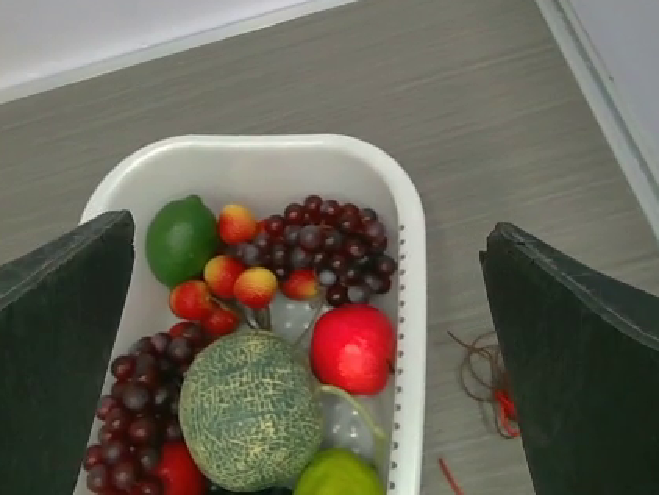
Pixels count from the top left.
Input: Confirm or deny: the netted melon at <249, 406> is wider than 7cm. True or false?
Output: true
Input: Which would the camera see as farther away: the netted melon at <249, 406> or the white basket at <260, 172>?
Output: the white basket
